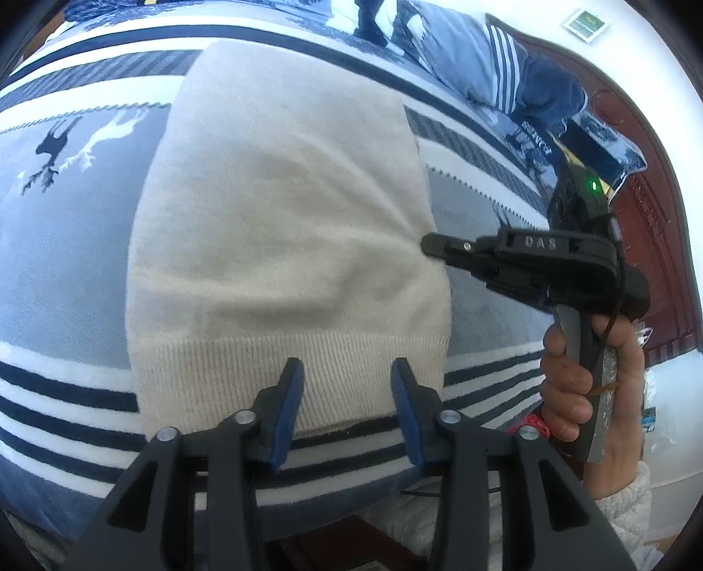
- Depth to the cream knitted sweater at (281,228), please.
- 14.7 centimetres
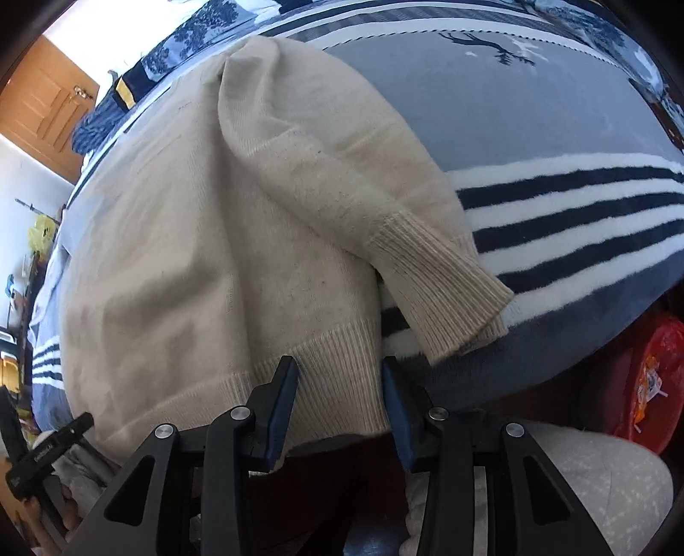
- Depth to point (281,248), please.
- 13.9 centimetres
